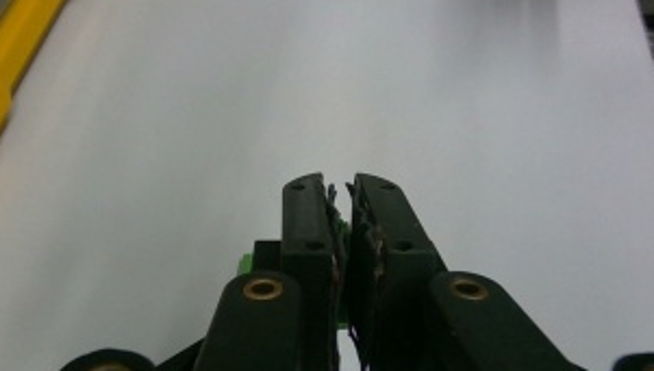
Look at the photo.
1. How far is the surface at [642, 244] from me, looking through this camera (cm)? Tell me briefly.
22.3 centimeters from the camera.
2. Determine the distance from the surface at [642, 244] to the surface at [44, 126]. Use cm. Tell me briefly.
28.4 centimeters
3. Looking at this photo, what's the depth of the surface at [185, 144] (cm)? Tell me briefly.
Approximately 22.2 centimeters.
